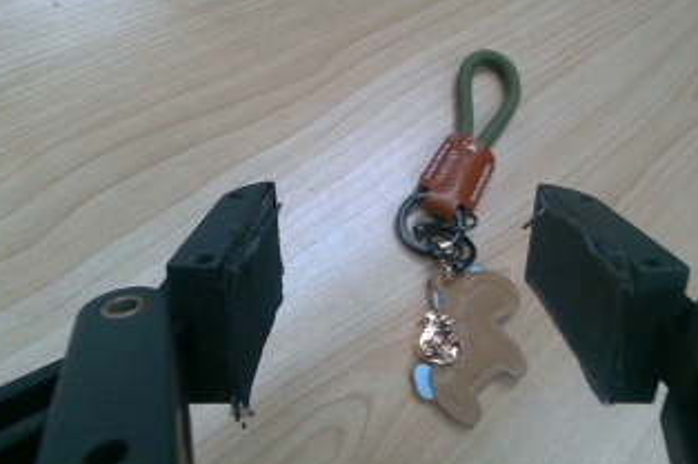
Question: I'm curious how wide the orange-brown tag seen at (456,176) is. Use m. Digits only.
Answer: 0.024

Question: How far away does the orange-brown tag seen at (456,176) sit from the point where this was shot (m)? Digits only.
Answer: 0.197

